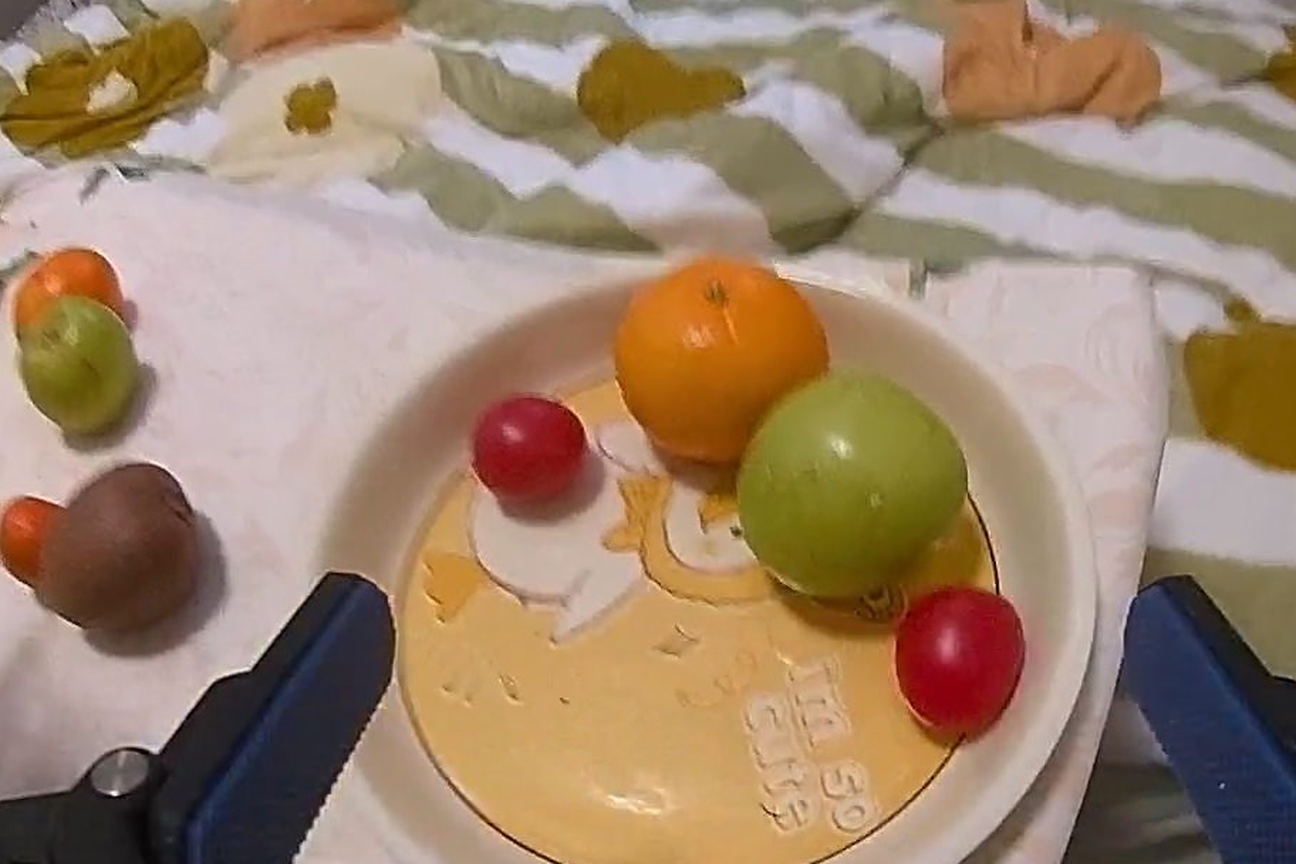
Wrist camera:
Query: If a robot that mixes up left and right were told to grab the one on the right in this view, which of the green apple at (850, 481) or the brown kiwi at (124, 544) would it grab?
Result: the brown kiwi
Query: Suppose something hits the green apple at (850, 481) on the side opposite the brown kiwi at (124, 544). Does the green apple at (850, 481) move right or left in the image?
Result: left
